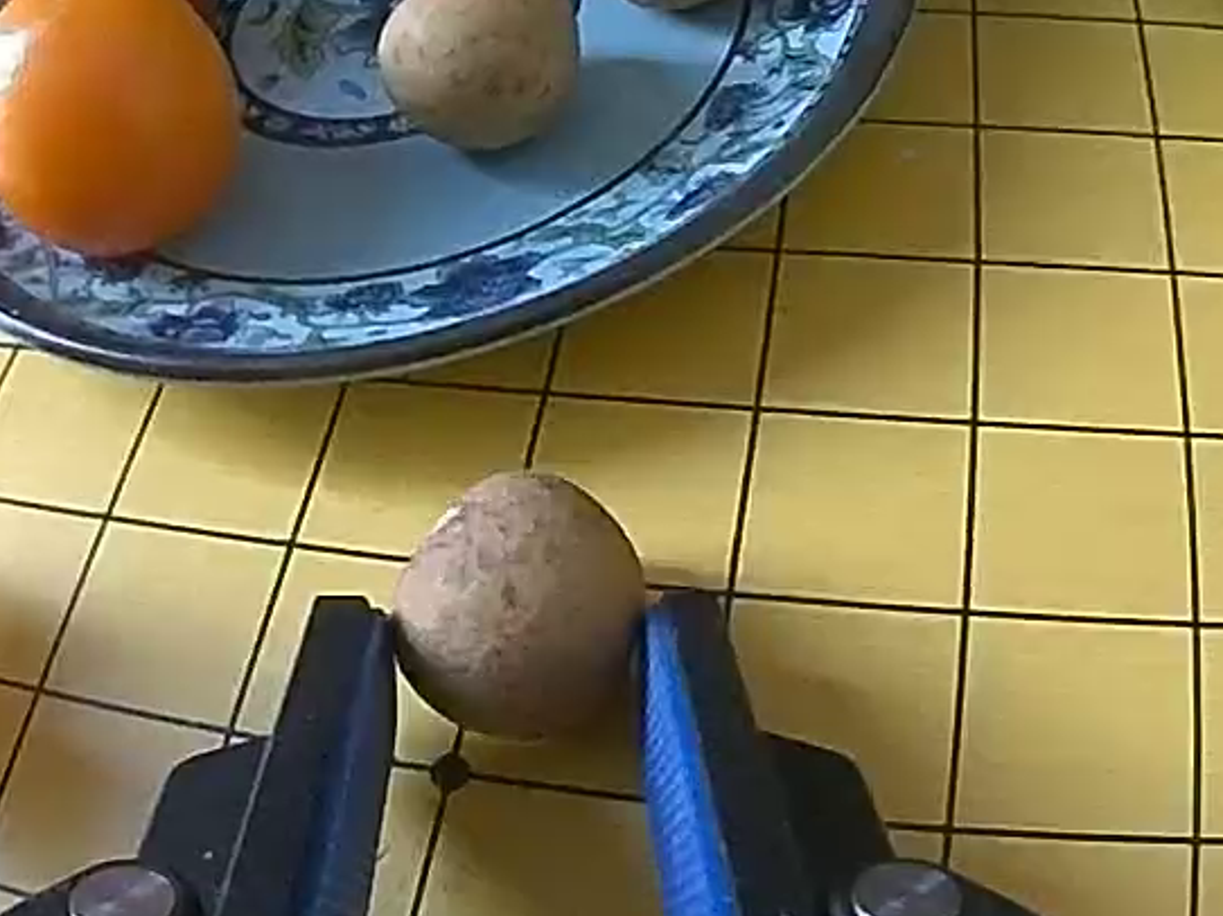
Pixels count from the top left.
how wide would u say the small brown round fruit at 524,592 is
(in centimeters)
2.1 cm
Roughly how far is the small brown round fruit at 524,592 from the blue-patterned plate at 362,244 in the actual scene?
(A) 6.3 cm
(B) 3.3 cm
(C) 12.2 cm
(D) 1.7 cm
A
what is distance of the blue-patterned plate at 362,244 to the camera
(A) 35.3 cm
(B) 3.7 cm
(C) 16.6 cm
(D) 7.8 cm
C
